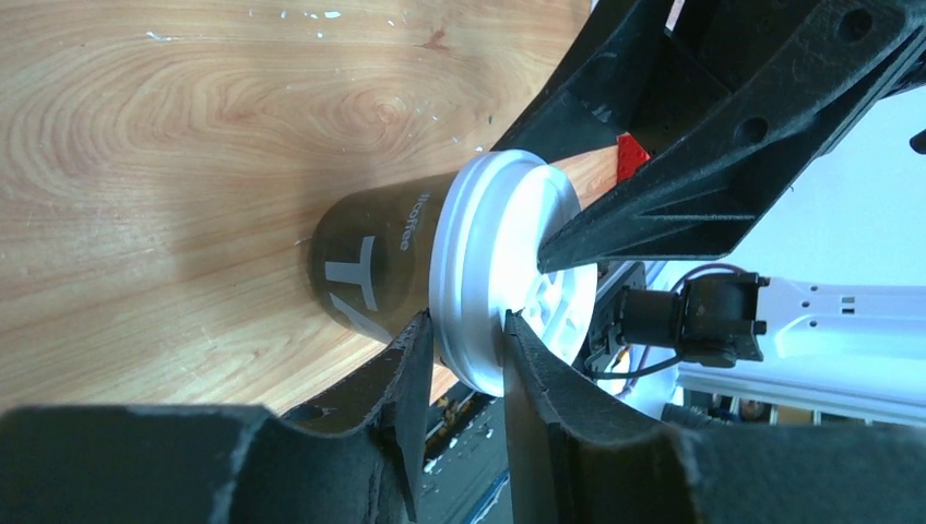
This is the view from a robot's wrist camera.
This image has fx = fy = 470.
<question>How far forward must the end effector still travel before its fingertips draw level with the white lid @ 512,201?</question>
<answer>2.5 cm</answer>
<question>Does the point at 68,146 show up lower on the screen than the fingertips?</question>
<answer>no</answer>
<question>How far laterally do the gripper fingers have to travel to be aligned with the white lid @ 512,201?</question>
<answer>right 1.4 cm</answer>
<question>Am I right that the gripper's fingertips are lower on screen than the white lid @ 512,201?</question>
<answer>yes</answer>
